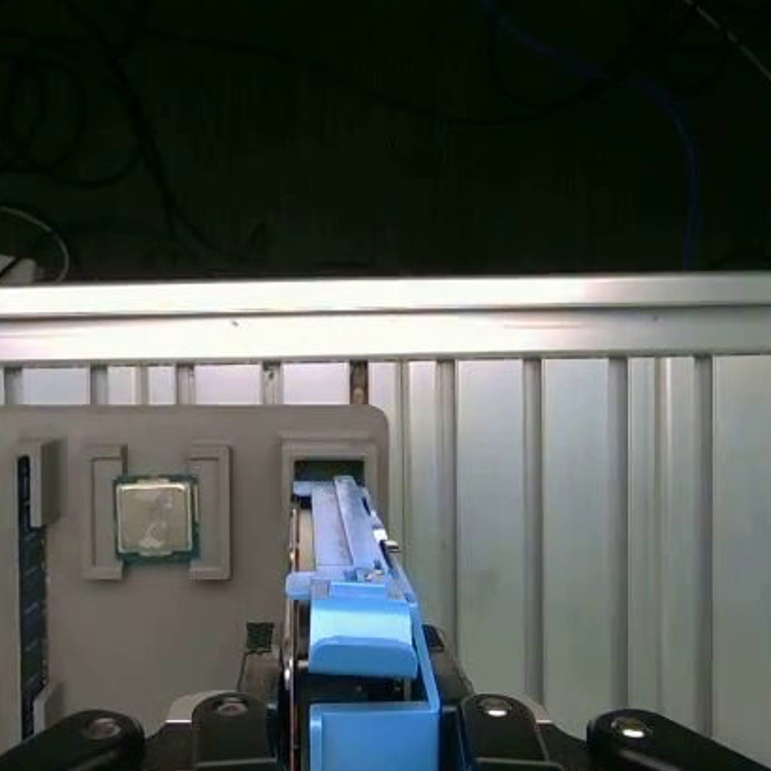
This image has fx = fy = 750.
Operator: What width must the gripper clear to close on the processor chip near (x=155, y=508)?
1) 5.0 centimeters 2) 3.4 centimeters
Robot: 2
